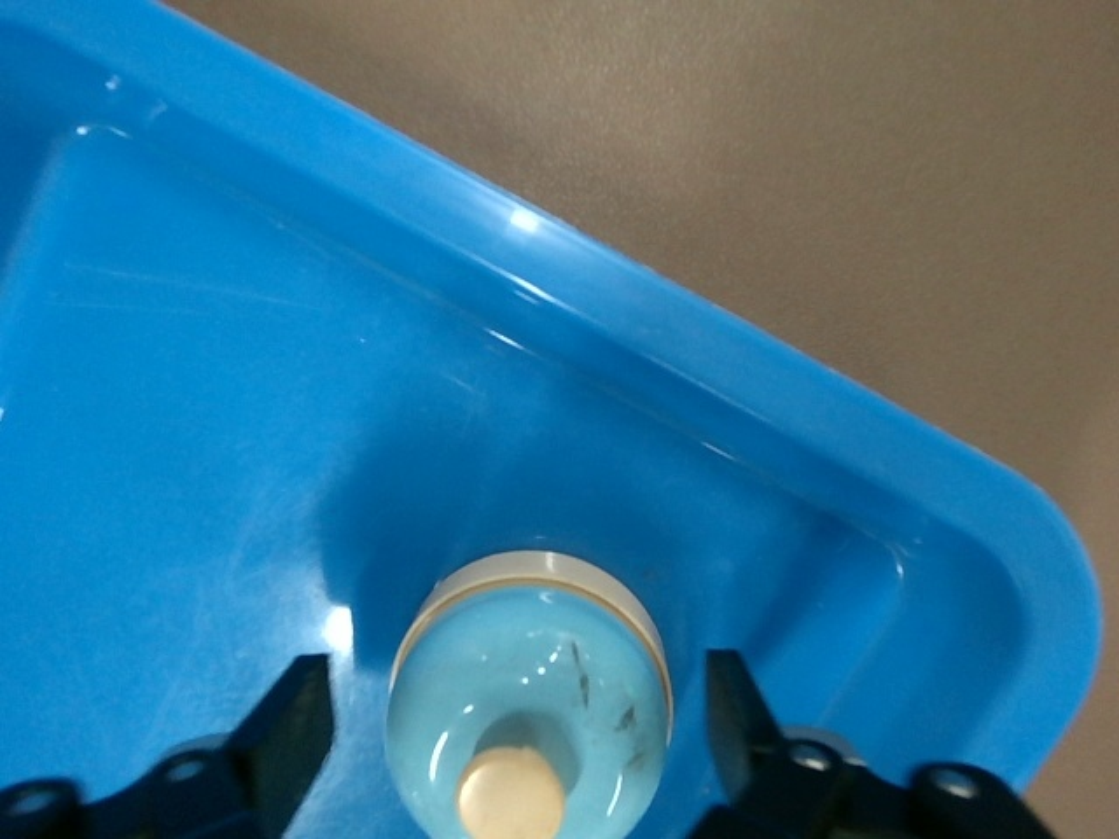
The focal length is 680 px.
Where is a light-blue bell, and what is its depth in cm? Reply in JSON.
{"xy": [530, 703], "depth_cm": 12.8}
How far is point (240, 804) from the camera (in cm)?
9.3
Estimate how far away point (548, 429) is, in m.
0.15
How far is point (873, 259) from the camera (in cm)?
15.1
